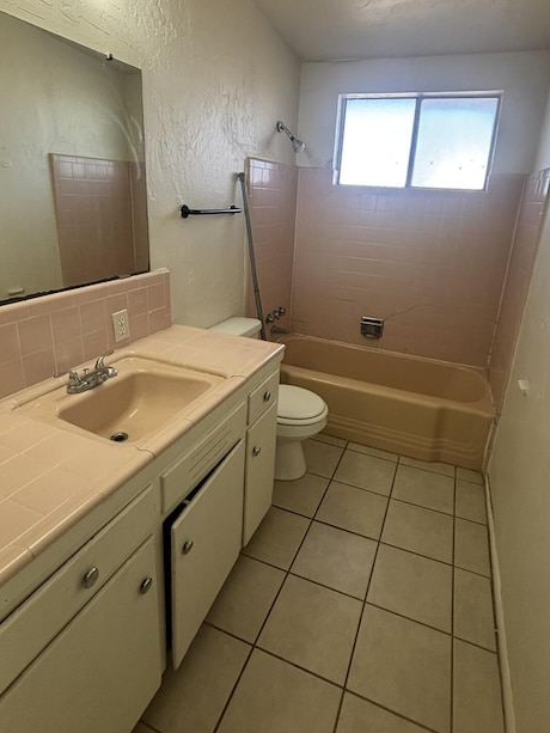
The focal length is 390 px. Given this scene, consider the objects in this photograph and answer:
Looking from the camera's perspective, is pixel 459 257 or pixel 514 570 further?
pixel 459 257

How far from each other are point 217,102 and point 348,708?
2.36 metres

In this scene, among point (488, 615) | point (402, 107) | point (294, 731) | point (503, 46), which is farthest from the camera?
point (402, 107)

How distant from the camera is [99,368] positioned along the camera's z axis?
1.27 metres

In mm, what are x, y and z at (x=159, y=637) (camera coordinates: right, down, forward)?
(-305, 713, 1180)

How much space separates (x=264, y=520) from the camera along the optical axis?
1.97 m

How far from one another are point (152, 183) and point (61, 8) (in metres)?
0.56

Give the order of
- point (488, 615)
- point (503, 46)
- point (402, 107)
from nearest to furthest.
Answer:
1. point (488, 615)
2. point (503, 46)
3. point (402, 107)

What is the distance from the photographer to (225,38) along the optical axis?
1669 mm

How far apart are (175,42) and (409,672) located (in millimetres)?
2418

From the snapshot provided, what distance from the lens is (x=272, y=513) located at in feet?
6.57

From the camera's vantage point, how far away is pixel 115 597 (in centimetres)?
95

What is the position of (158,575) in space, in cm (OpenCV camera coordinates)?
(-30, 53, 111)

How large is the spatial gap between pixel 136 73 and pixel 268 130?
1.15 meters

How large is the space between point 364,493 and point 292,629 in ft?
2.60

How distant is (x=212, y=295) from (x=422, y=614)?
5.39 feet

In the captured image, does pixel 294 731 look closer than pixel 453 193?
Yes

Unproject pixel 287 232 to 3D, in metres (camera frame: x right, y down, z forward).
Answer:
(0.10, -1.04, 2.86)

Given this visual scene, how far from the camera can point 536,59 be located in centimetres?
208

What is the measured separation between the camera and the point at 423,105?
2.44m

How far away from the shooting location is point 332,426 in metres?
2.58

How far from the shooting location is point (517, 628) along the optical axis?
1.34 metres

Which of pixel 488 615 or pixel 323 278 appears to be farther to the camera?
pixel 323 278
